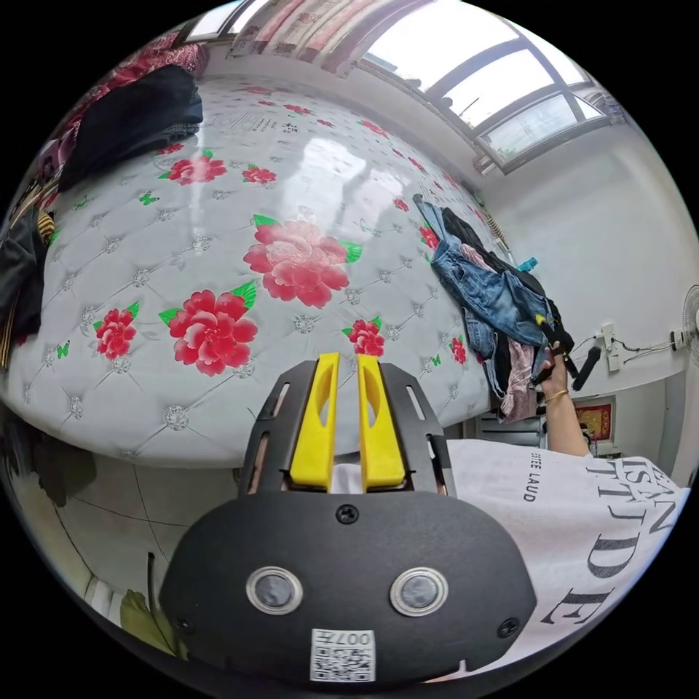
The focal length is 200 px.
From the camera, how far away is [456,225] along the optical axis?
0.68 metres

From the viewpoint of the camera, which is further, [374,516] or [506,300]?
[506,300]

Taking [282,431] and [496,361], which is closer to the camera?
[282,431]

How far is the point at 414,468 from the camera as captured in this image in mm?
63

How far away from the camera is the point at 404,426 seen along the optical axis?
0.08m

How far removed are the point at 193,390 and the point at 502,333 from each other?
77.8 cm

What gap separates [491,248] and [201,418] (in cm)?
153.4

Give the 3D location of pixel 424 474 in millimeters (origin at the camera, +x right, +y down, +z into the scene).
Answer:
(25, 41, 61)

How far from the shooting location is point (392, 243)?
0.46 m

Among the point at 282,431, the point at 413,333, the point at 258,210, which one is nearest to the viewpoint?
the point at 282,431

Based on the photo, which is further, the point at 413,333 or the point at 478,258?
the point at 478,258

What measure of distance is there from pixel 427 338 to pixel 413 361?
0.08 m

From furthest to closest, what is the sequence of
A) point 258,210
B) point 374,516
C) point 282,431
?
point 258,210
point 282,431
point 374,516

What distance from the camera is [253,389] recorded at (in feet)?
0.80

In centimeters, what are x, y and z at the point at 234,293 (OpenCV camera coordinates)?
(-16.5, -8.7, 25.6)

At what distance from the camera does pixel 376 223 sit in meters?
0.45

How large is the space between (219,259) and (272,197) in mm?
186

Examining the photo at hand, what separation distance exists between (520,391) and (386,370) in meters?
0.76

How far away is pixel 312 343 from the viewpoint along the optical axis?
0.983 feet

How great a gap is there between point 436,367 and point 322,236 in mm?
363

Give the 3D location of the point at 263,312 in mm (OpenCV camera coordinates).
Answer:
(-125, -61, 273)

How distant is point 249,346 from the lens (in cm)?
25.4

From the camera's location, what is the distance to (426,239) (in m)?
0.56
